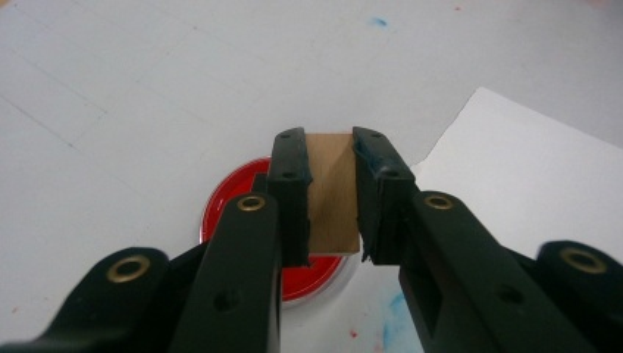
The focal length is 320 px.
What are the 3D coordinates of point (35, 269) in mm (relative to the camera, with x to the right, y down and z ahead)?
(-151, 51, 173)

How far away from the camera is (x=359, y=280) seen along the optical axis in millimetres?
164

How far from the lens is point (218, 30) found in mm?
238

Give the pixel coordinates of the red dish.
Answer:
(218, 203)

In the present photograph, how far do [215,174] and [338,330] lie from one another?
11.0cm

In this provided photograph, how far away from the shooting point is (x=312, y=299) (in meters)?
0.161

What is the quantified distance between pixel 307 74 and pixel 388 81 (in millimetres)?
55

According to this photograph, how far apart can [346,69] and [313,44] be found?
1.28 inches

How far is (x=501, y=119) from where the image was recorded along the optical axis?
7.78 inches

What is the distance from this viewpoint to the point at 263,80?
0.218 metres

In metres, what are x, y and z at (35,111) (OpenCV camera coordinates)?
(-0.188, -0.045, 0.216)

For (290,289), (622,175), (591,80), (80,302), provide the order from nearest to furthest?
(80,302)
(290,289)
(622,175)
(591,80)

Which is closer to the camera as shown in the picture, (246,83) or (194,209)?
(194,209)

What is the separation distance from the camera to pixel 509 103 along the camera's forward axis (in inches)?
7.94

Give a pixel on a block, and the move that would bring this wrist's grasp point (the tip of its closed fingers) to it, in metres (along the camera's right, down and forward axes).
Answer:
(332,193), offset (0.002, 0.010, -0.008)

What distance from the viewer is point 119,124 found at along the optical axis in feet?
0.684

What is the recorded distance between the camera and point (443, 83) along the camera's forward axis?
21.1cm

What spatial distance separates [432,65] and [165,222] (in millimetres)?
198

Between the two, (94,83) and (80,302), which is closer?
(80,302)
